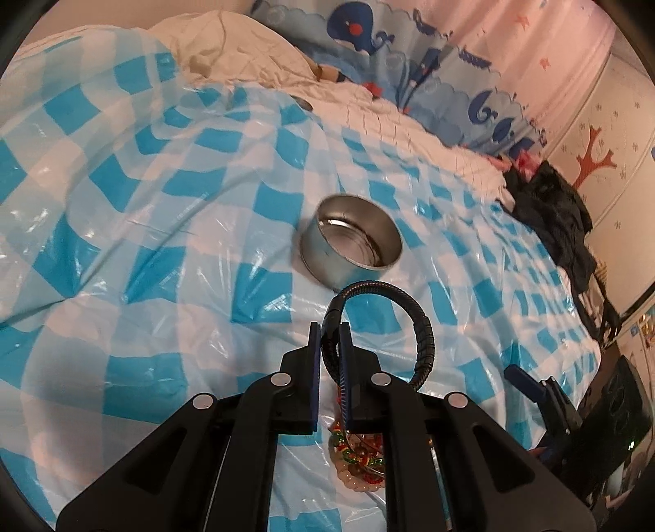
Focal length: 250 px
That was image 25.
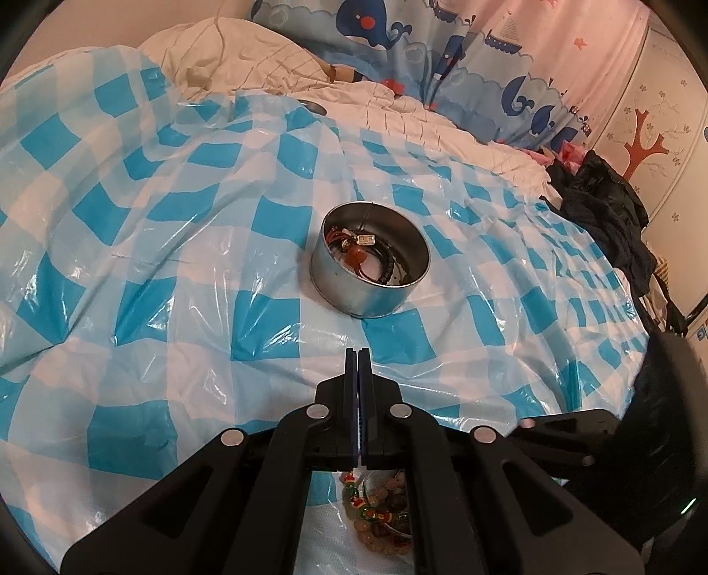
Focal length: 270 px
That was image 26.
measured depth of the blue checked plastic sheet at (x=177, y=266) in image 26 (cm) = 18.1
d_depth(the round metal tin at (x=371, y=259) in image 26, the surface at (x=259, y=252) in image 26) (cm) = 5.2
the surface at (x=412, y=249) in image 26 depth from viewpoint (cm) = 25.7
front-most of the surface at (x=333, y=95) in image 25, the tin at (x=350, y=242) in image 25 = tin at (x=350, y=242) in image 25
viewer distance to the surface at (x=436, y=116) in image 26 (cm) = 83.5
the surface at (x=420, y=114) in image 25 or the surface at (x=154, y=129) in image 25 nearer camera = surface at (x=154, y=129) in image 25
